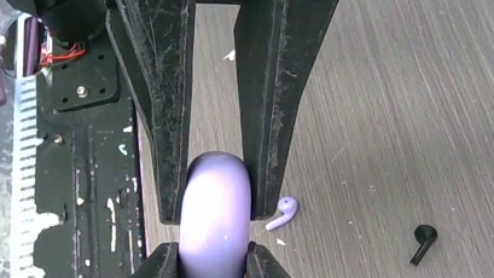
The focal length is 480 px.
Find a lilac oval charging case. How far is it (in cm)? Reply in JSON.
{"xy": [216, 197], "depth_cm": 13.1}
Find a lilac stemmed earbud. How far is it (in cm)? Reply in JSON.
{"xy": [289, 206], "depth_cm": 38.6}
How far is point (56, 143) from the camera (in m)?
0.460
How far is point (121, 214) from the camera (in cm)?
42.6
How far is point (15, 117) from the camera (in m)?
0.486
